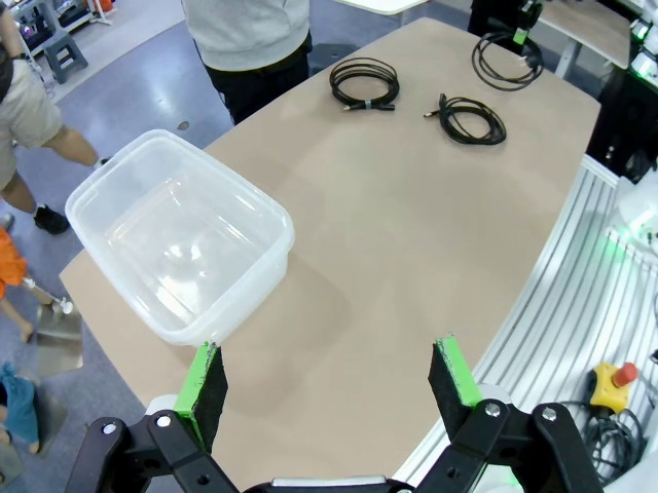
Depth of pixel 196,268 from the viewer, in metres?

approx. 0.530 metres

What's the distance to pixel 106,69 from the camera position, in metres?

approx. 2.588 metres

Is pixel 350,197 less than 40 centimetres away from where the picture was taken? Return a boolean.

false

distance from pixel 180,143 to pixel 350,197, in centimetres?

approx. 28.3 centimetres

